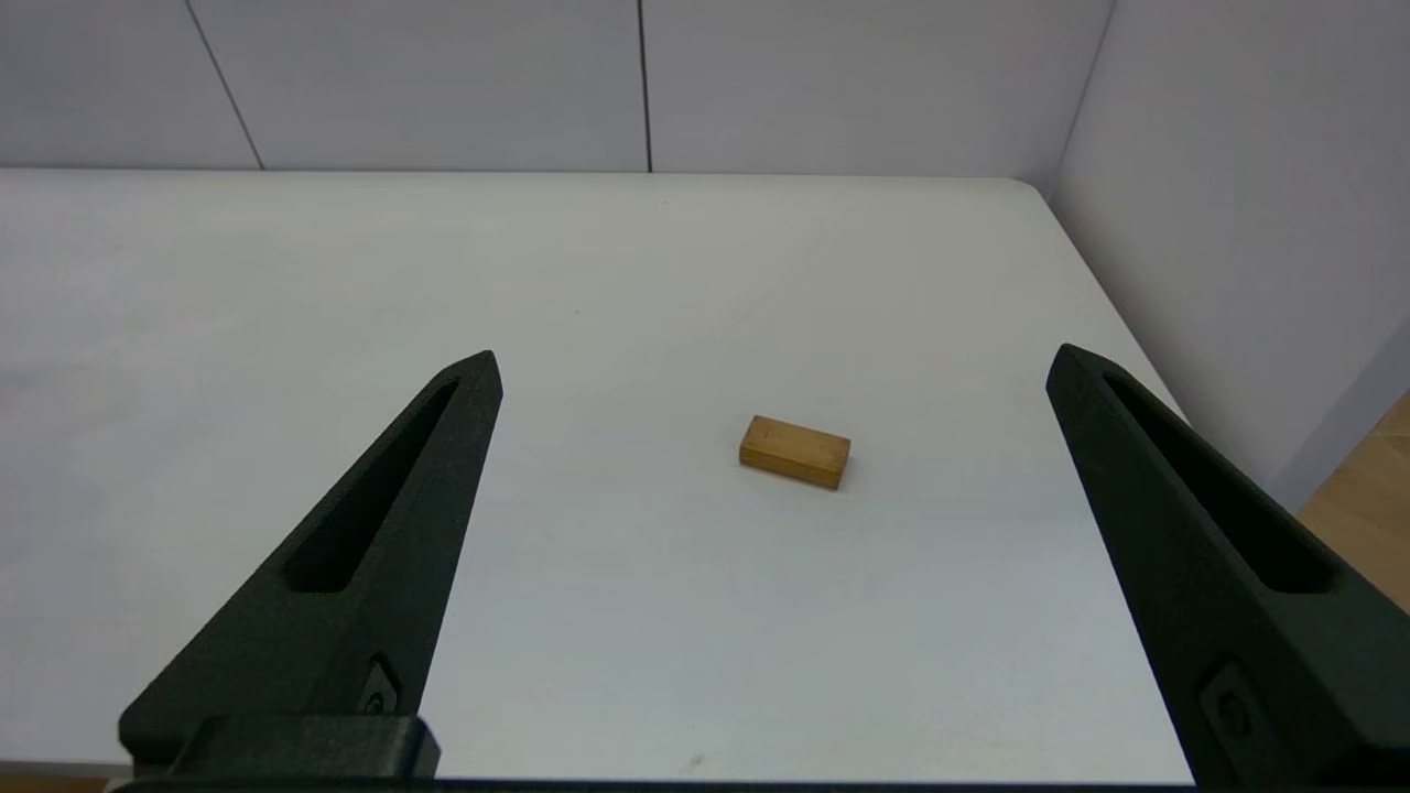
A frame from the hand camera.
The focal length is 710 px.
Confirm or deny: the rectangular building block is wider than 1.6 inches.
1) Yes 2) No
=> 2
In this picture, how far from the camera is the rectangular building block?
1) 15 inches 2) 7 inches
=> 1
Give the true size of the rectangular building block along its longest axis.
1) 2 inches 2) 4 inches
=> 1
